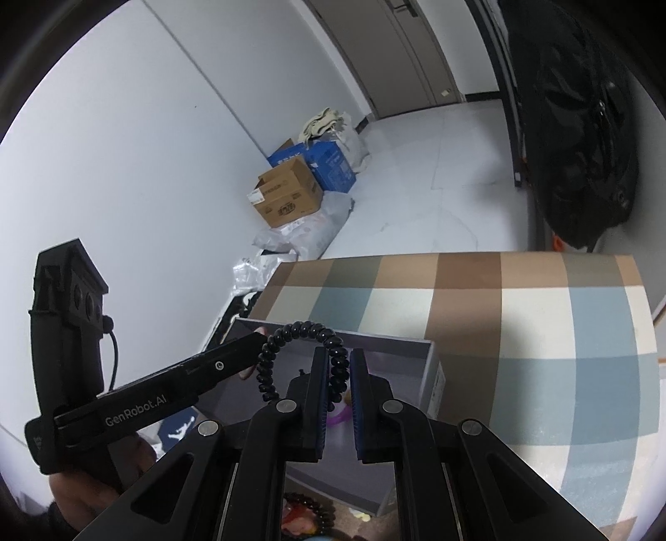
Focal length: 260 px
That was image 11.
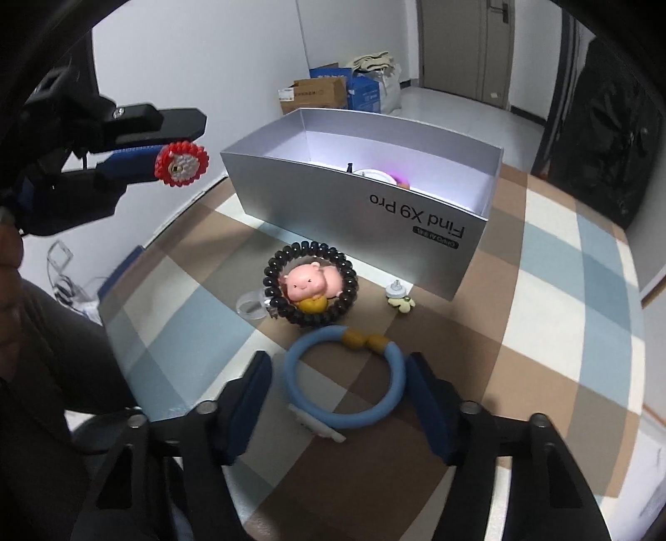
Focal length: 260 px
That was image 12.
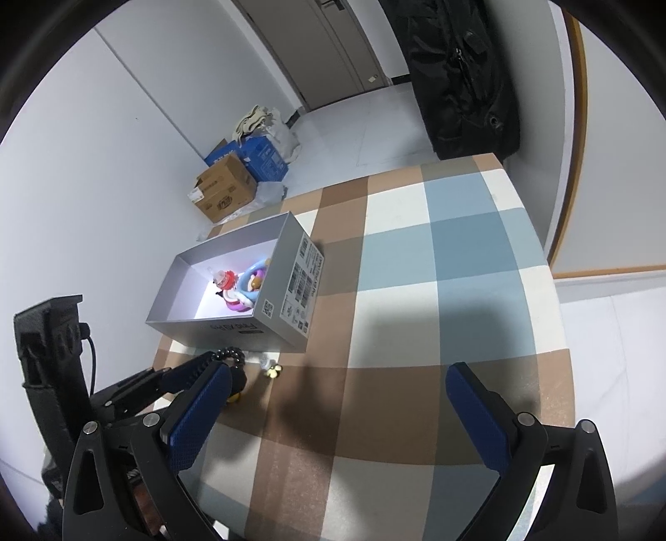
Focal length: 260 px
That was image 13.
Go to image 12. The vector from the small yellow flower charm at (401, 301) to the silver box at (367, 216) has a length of 4.9cm.
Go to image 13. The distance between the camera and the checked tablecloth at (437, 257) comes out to 18.8cm.
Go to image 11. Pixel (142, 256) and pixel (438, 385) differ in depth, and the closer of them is pixel (438, 385).
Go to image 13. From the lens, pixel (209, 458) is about 17.0cm away.
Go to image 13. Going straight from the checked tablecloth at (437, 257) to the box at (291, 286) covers 11.3cm.
